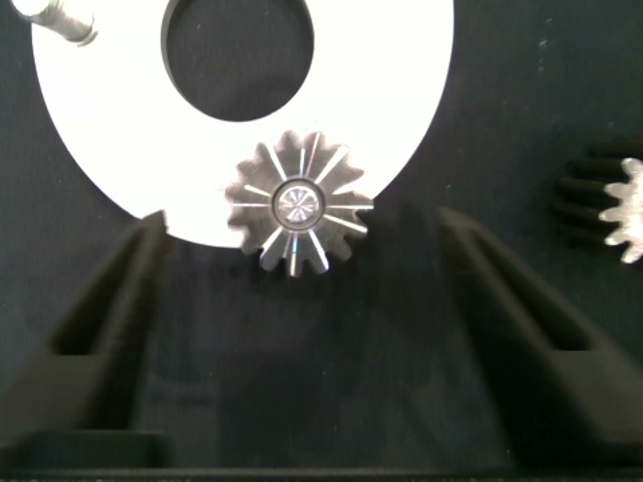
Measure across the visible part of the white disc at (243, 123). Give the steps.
Physical size ≈ 12.8 cm
Edge pixels: (55, 123), (429, 123)
Size in the image = 429 - 55 = 374 px
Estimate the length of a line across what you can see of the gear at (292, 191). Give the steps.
Physical size ≈ 3.7 cm
Edge pixels: (270, 147), (329, 264)
Size in the image = √((329 - 270)² + (264 - 147)²) = 131 px
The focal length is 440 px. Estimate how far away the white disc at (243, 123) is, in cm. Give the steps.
Distance = focal length · physical size / size in the image = 440 · 12.8 / 374 = 15.1 cm
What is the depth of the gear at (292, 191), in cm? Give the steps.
Distance = focal length · physical size / size in the image = 440 · 3.7 / 131 = 12.4 cm
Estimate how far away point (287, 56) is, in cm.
14.8
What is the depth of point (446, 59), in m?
0.140
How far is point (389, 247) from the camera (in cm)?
16.0
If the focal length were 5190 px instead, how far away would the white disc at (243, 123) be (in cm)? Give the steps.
Distance = focal length · physical size / size in the image = 5190 · 12.8 / 374 = 177.6 cm
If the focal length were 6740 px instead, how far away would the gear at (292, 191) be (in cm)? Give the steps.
Distance = focal length · physical size / size in the image = 6740 · 3.7 / 131 = 190.4 cm
